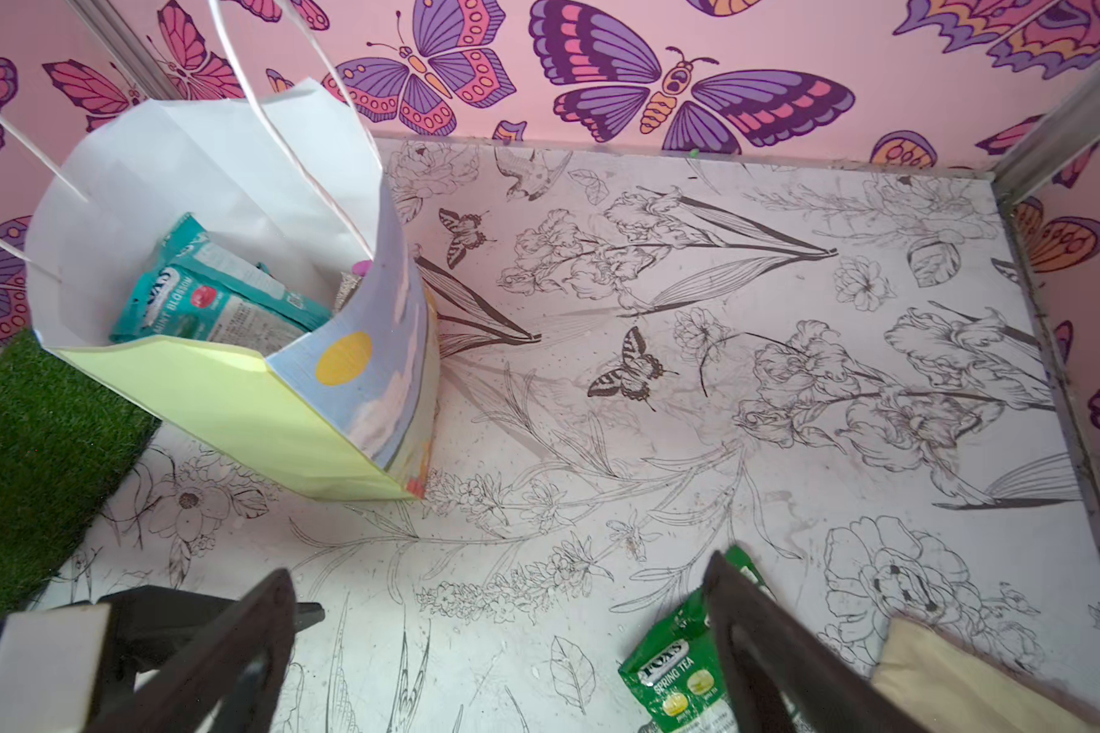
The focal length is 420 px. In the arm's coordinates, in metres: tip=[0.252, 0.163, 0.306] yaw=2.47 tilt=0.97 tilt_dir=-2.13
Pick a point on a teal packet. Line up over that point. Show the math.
Teal packet: at (671, 673)
Going straight down, the gripper lands at: (553, 598)
Gap right in the image ≈ 0.084 m
Gap up in the image ≈ -0.043 m
Image right, in the arm's axes = (cos(yaw), sin(yaw)) = (cos(2.47), sin(2.47)) = (-0.783, 0.622)
Image up, in the arm's axes = (-sin(yaw), cos(yaw)) = (-0.622, -0.783)
Move = gap right * image right + gap up * image up = 0.084 * (-0.783, 0.622) + (-0.043) * (-0.622, -0.783) = (-0.039, 0.086) m
New position = tip + move = (0.252, 0.163) + (-0.039, 0.086) = (0.213, 0.249) m
Length of the move = sqrt((-0.039)^2 + 0.086^2) = 0.094 m
Already lined up (within 0.02 m)? 0.094 >= 0.02, so no
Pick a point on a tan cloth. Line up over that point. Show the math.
Tan cloth: at (958, 695)
Going straight down, the gripper lands at: (553, 598)
Gap right in the image ≈ 0.277 m
Gap up in the image ≈ -0.052 m
Image right, in the arm's axes = (cos(yaw), sin(yaw)) = (cos(2.47), sin(2.47)) = (-0.783, 0.622)
Image up, in the arm's axes = (-sin(yaw), cos(yaw)) = (-0.622, -0.783)
Move = gap right * image right + gap up * image up = 0.277 * (-0.783, 0.622) + (-0.052) * (-0.622, -0.783) = (-0.185, 0.213) m
New position = tip + move = (0.252, 0.163) + (-0.185, 0.213) = (0.067, 0.376) m
Length of the move = sqrt((-0.185)^2 + 0.213^2) = 0.282 m
Already lined up (within 0.02 m)? 0.282 >= 0.02, so no
